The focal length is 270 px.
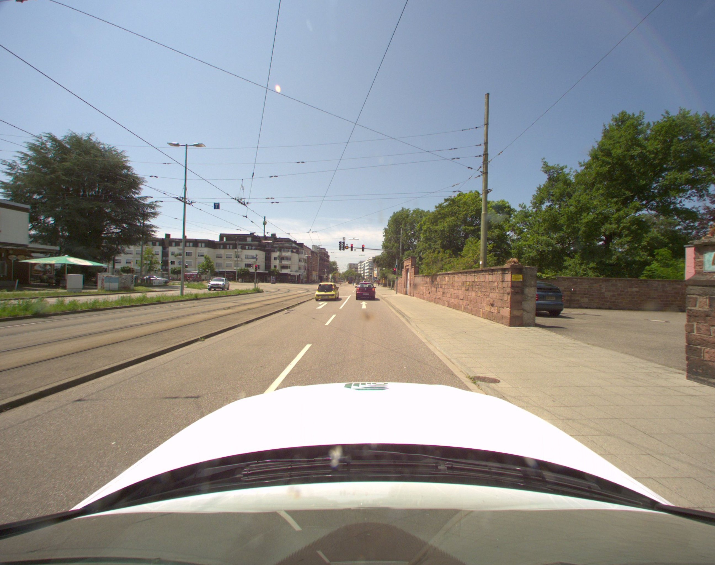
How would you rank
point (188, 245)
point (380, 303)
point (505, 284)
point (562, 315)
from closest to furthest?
point (505, 284) < point (562, 315) < point (380, 303) < point (188, 245)

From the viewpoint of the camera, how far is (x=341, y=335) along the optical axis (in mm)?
7591

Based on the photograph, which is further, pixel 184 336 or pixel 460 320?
pixel 460 320

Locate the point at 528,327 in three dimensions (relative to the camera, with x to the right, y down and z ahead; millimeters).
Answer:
(5150, 1433, 8288)

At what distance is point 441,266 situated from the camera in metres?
17.6

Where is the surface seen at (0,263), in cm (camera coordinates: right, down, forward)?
(-3037, -140, 2246)

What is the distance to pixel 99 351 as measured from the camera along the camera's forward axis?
560 centimetres

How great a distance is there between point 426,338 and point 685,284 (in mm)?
4689

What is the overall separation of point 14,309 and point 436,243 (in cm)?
3019

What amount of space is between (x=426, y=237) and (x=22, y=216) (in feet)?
124

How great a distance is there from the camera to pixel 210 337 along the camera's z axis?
24.6 feet

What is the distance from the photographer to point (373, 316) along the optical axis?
38.0 ft

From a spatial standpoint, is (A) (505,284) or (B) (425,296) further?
(B) (425,296)

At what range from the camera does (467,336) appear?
7231 millimetres

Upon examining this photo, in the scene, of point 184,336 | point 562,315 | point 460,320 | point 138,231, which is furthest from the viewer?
point 138,231

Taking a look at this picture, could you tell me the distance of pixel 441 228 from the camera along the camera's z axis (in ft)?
95.7

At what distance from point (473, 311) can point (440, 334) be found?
4.69m

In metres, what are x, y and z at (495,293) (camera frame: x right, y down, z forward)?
(4.74, 0.45, 9.55)

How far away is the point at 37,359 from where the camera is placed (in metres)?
4.92

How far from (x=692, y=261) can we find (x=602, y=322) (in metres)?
7.52

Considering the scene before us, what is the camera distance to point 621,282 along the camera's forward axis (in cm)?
1617

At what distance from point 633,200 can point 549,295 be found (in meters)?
24.2

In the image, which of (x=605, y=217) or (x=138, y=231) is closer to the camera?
(x=605, y=217)
